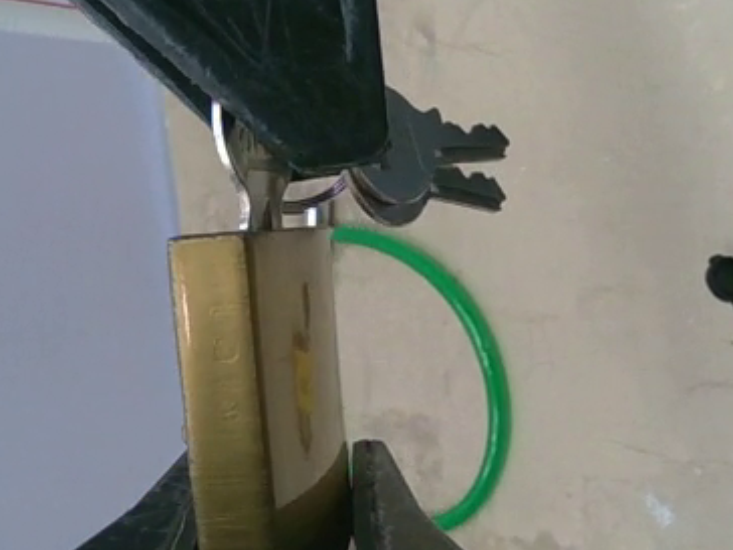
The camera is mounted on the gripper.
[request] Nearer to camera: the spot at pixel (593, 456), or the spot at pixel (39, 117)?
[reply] Of the spot at pixel (593, 456) and the spot at pixel (39, 117), the camera is closer to the spot at pixel (593, 456).
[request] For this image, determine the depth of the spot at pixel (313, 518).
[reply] The spot at pixel (313, 518) sits 101 millimetres from the camera.
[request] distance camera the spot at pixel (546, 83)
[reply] Relative to the camera, the spot at pixel (546, 83) sits at a depth of 512 millimetres.
